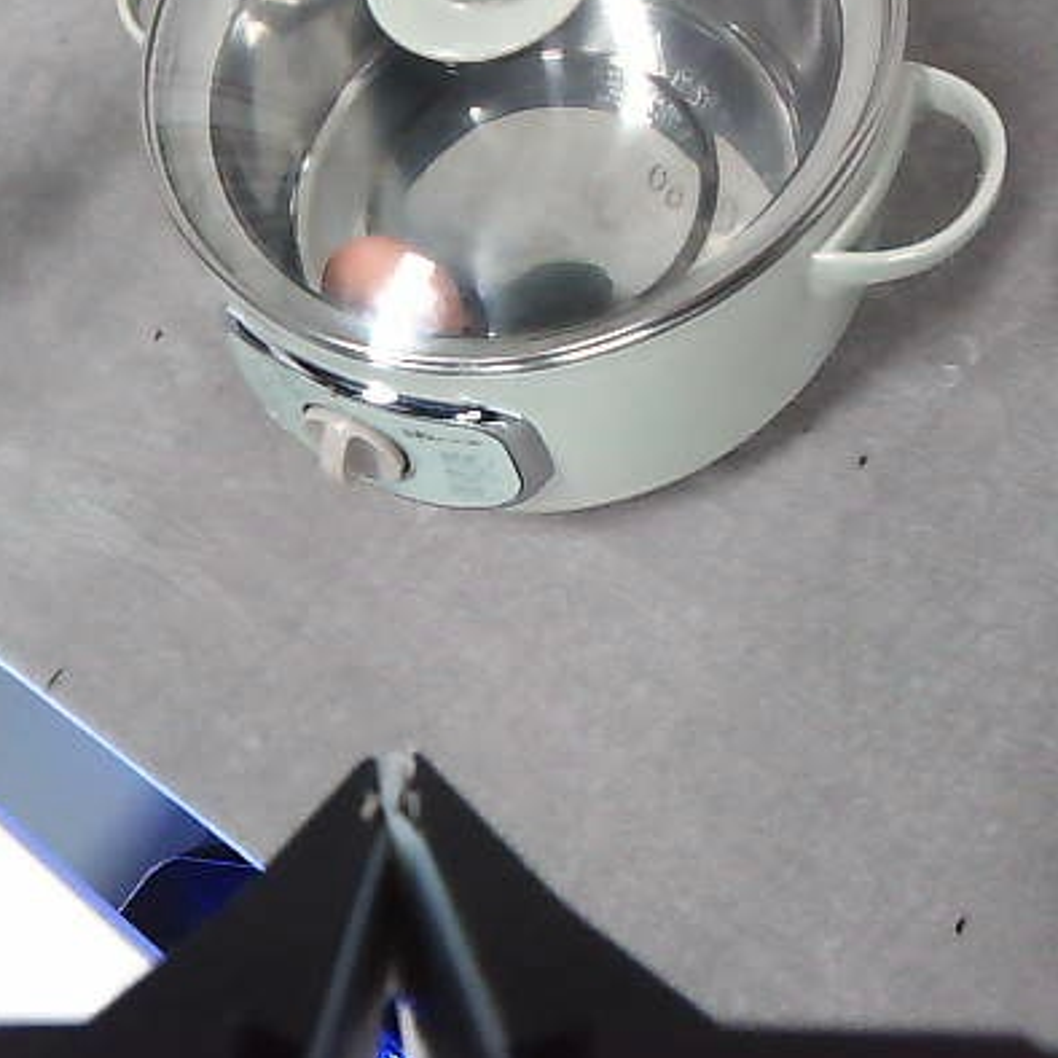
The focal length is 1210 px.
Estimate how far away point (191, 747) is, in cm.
47.7
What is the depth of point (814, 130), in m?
0.40
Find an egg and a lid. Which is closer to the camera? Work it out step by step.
Egg: at (382, 277), depth ≈ 45.8 cm
Lid: at (447, 162), depth ≈ 51.5 cm
Comparison: 45.8 < 51.5
Closer: egg
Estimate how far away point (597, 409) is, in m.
0.37
